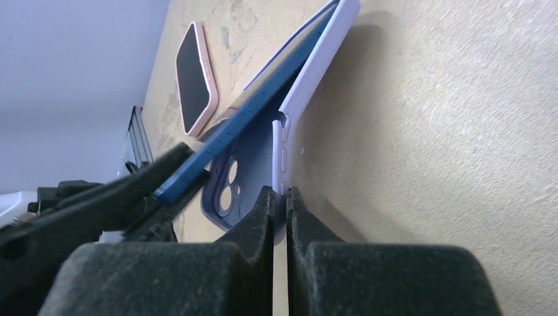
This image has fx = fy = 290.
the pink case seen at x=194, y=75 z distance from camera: 35.5 cm
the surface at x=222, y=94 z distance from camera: 31.7 cm
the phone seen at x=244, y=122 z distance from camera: 14.6 cm
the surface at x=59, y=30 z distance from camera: 49.7 cm
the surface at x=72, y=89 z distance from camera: 56.0 cm
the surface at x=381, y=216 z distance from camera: 15.3 cm
